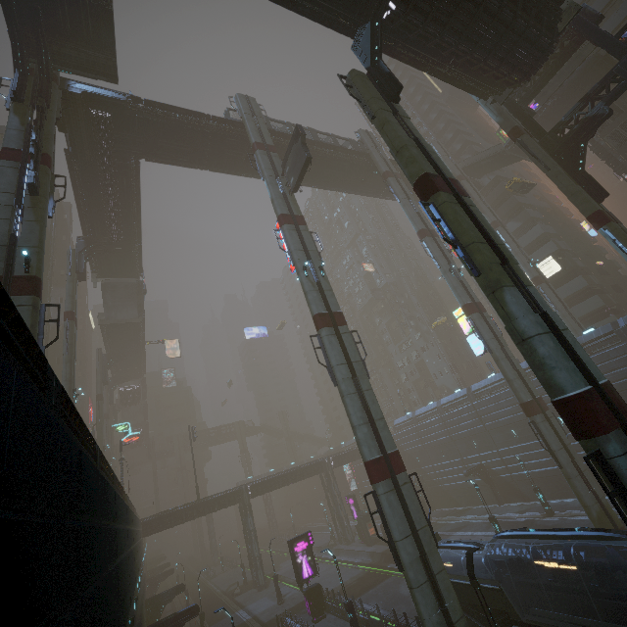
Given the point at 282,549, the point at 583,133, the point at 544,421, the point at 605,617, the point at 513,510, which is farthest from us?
the point at 282,549

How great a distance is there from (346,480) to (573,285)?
56.5m

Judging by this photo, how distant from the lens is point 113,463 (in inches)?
2405

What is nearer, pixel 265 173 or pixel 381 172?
pixel 265 173

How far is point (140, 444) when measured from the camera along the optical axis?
73625 mm

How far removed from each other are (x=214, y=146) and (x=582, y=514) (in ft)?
160

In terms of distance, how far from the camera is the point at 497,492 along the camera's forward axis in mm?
39375

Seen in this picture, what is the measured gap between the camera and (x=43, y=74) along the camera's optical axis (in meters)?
20.5

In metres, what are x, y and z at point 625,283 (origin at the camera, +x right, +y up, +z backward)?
(45.50, 4.36, -45.72)

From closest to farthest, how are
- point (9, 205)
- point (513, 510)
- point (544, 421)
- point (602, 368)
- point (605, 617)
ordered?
point (605, 617) → point (9, 205) → point (544, 421) → point (602, 368) → point (513, 510)

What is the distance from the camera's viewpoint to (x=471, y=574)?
12867 millimetres

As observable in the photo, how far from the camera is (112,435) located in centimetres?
6341

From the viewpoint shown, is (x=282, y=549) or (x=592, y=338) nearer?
(x=592, y=338)

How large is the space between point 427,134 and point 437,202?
197 feet

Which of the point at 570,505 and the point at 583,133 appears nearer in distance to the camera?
the point at 583,133

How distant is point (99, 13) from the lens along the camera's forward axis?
69.0ft

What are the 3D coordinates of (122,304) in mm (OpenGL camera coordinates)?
(-27617, 1349, -45438)

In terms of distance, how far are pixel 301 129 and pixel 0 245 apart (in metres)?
19.5

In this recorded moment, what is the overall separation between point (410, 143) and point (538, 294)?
7.94m

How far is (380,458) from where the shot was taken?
54.4 ft

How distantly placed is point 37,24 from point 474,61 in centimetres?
2705

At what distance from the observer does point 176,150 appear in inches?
1200

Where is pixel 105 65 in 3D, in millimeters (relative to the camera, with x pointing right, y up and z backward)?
(-15232, 18171, -22938)
